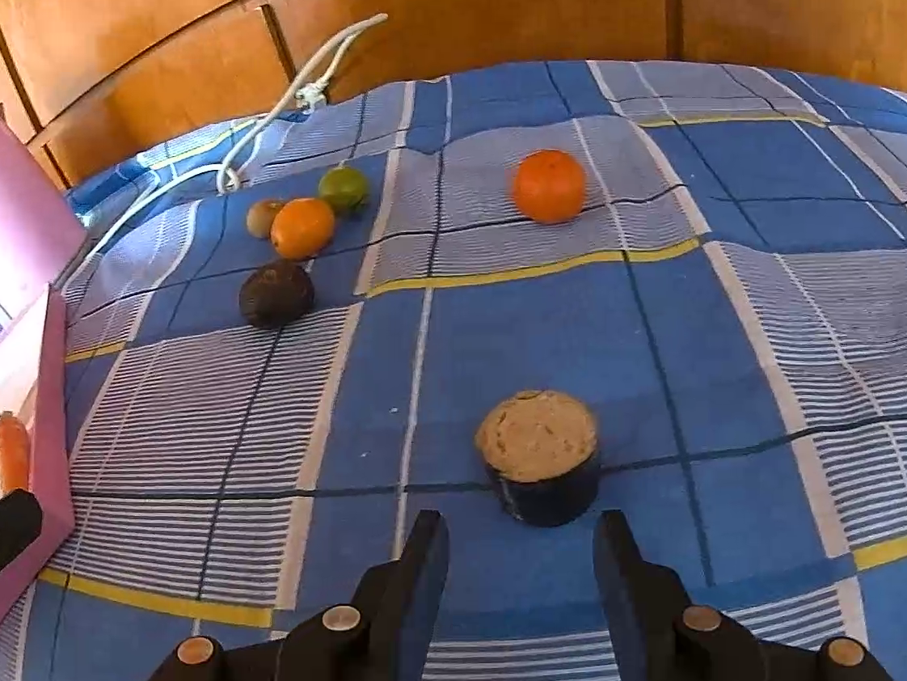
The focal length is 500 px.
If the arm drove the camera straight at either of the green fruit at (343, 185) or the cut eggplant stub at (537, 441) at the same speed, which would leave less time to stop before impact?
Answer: The cut eggplant stub
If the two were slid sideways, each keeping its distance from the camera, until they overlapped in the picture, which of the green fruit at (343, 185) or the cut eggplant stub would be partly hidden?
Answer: The green fruit
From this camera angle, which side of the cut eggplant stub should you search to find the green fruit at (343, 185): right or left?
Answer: Left
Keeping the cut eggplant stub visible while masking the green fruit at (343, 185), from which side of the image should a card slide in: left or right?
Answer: Left
